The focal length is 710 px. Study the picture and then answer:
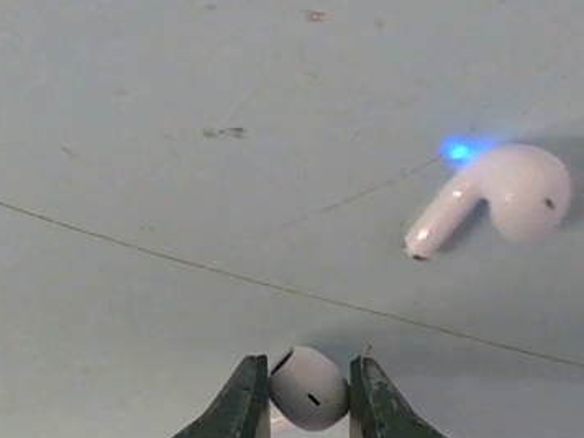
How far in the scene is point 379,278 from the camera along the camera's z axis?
14.2 centimetres

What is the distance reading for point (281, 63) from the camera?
12.5 centimetres

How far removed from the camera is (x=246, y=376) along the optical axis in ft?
0.41

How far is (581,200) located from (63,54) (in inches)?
3.84

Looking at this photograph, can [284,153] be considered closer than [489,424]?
Yes

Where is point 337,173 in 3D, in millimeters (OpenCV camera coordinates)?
(8, -8, 133)

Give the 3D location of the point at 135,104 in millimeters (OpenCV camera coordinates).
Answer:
(-28, -21, 132)

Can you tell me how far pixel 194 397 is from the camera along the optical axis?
0.534 ft

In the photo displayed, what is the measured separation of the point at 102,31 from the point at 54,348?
0.243ft

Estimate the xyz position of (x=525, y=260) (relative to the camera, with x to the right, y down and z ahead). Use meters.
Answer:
(0.046, 0.008, 0.136)

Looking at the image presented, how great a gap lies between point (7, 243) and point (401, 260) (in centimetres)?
8.2

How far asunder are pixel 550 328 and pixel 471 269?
22 millimetres

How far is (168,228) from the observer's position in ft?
0.47

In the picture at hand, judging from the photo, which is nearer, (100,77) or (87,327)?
(100,77)

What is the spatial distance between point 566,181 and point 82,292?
100mm

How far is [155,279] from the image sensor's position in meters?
0.15

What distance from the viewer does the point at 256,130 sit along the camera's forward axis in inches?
5.18

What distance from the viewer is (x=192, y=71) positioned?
128mm

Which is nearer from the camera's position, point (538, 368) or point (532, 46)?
point (532, 46)

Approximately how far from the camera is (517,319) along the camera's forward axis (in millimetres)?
142
